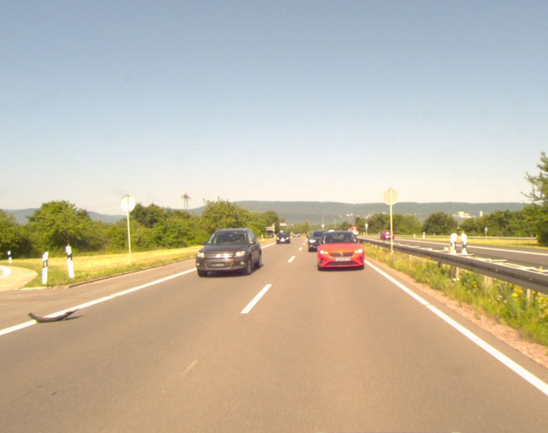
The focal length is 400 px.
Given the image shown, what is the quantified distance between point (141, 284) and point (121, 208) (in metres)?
6.27

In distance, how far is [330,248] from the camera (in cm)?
1620

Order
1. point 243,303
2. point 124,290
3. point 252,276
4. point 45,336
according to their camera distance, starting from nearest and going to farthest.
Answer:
1. point 45,336
2. point 243,303
3. point 124,290
4. point 252,276

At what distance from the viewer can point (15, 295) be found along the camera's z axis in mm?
12979

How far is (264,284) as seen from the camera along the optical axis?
12.6 metres

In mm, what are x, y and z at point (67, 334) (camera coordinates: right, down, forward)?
(-3501, 2050, 7386)

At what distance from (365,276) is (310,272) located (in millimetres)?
2678

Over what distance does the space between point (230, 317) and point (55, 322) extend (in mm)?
3481

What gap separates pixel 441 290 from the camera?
30.0 ft

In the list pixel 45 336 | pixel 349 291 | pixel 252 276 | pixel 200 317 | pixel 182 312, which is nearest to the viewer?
pixel 45 336

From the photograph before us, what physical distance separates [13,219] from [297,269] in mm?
46773

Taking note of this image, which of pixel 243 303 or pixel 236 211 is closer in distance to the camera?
pixel 243 303

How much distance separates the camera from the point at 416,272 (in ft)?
40.0

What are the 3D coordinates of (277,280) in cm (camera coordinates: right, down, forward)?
(21, 214, 1335)

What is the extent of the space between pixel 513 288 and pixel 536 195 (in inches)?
1708

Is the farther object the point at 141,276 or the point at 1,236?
the point at 1,236

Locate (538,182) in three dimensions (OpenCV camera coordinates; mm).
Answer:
(29501, -3776, 41523)

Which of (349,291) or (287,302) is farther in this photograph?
(349,291)

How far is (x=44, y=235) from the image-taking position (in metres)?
57.7

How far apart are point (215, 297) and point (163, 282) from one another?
4.55m

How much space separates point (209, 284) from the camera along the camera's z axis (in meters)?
13.0

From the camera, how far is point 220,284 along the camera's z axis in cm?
1294

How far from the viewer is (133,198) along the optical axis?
63.8ft
